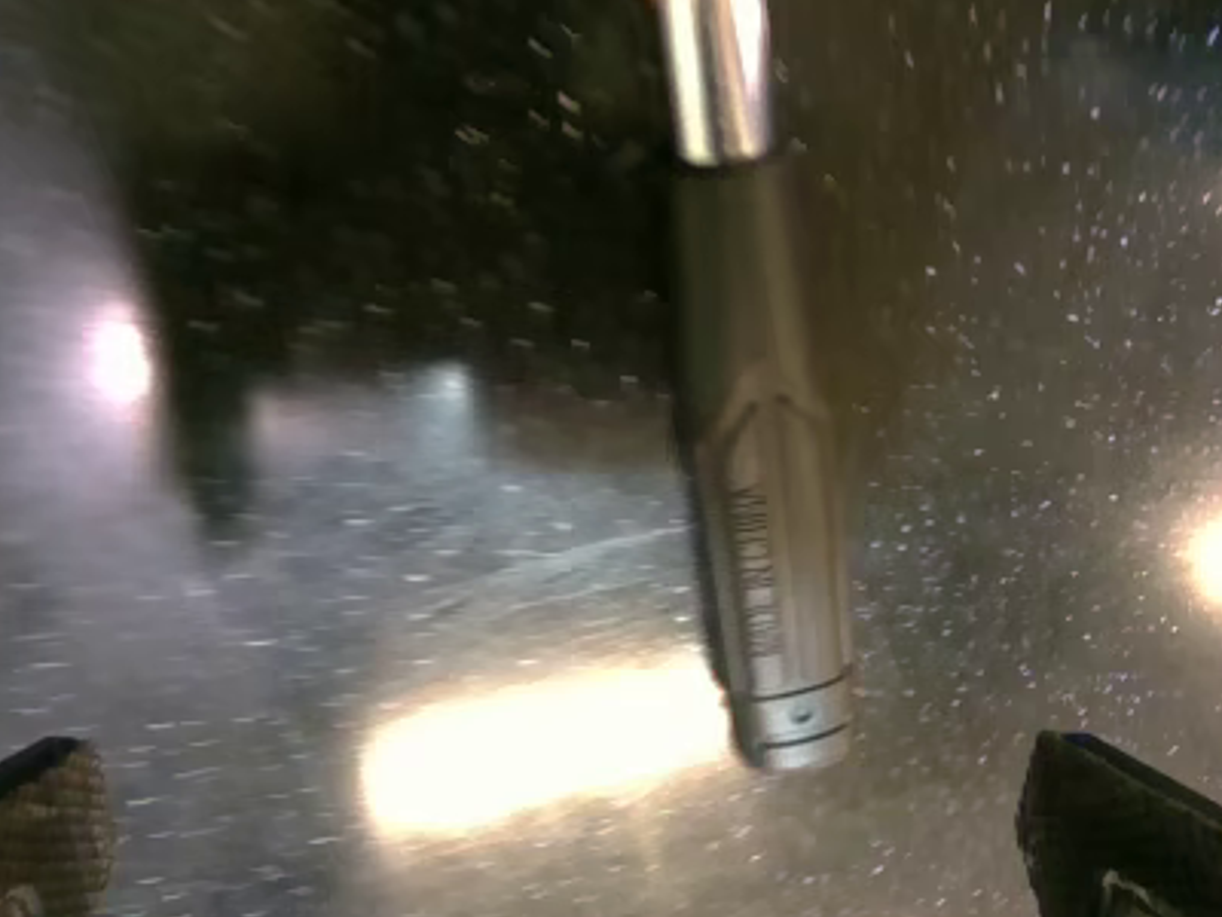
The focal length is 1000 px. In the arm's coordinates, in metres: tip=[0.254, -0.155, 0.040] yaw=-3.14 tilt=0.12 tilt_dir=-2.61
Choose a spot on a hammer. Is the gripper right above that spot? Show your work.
Hammer: at (756, 469)
Spot straight below the gripper: (544, 545)
Offset right in the picture ≈ 0.026 m
Offset up in the picture ≈ 0.013 m
Picture right, in the arm's axes = (cos(yaw), sin(yaw)) = (cos(-3.14), sin(-3.14)) = (-1.000, -0.002)
Picture up, in the arm's axes = (-sin(yaw), cos(yaw)) = (0.002, -1.000)
Move = offset right × picture right + offset up × picture up = 0.026 × (-1.000, -0.002) + 0.013 × (0.002, -1.000) = (-0.026, -0.013) m
Target = tip + move = (0.254, -0.155) + (-0.026, -0.013) = (0.228, -0.168) m
Distance to move = √((-0.026)² + (-0.013)²) = 0.029 m
Lined up (within 0.02 m)? 0.029 ≥ 0.02, so no
